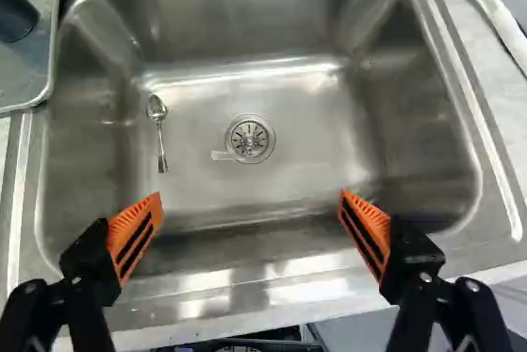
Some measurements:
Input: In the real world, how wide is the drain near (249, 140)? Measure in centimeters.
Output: around 11.1 centimeters
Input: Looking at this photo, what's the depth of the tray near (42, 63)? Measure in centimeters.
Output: around 29.5 centimeters
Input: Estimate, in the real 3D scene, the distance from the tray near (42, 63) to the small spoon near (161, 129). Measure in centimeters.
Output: around 23.1 centimeters
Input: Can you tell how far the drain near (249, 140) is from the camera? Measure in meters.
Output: around 0.502 meters
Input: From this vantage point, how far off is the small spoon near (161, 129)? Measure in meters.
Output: around 0.497 meters
